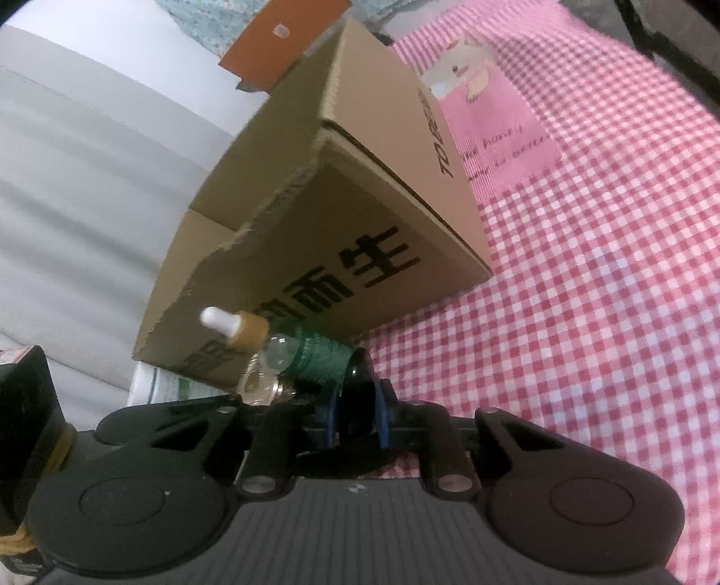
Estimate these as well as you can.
Input: In terms of distance from the camera, by what margin does point (407, 112) exceed point (511, 375)? In m, please. Return JSON.
Output: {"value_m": 0.029}
Input: What's the z-distance of point (357, 232) from the camera? In m, please. Return JSON.
Output: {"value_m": 0.125}
Input: Tell me which of point (481, 92) and point (626, 208) is more distant from the lens. Return JSON.
Output: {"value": "point (481, 92)"}
Input: How far from the camera would you say point (402, 303) is? In m, please. Return JSON.
Output: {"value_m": 0.174}
Input: Depth estimate for point (186, 47), please. In m, please. Return JSON.
Output: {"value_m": 1.133}
Input: Can you measure point (407, 112) to point (481, 92)? In m, please. Return JSON.
Output: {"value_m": 0.109}
Input: Can you measure point (626, 208) to point (357, 232)? In m, please. Return JSON.
Output: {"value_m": 0.123}
